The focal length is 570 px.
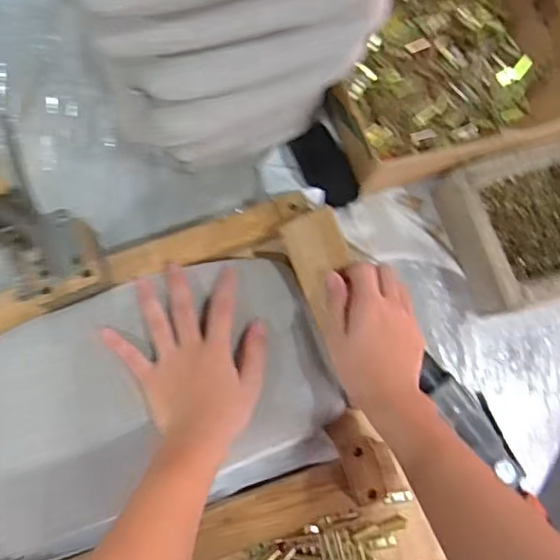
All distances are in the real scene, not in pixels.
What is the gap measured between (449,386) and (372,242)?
178 millimetres

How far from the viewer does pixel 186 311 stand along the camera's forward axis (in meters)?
0.571

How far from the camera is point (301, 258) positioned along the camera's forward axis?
0.584m

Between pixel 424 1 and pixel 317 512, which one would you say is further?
pixel 424 1

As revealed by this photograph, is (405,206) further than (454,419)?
Yes

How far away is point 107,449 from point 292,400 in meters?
0.189

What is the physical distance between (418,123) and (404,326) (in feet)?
0.972

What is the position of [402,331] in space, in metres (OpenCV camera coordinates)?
(0.111, 0.046, 0.534)

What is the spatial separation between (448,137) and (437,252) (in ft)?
0.498

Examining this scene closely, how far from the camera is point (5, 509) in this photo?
0.562 m

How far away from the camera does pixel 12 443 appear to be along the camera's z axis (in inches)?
22.26

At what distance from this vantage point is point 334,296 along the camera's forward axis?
1.830 feet

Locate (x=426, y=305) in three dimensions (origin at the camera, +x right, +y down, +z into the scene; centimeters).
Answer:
(16.8, 2.8, 66.9)

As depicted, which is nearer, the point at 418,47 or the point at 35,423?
the point at 35,423

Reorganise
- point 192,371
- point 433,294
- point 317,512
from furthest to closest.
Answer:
point 433,294, point 317,512, point 192,371

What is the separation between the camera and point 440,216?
2.258 ft

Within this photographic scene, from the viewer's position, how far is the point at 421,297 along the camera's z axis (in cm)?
67.0

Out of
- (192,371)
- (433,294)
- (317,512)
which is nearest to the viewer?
(192,371)

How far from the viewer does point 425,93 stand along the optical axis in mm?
717

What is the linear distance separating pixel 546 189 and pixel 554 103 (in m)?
0.104

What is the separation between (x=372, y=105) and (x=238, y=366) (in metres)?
0.360

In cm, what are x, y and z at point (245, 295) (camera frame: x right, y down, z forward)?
(-3.8, 1.6, 61.3)

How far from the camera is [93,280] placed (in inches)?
21.40
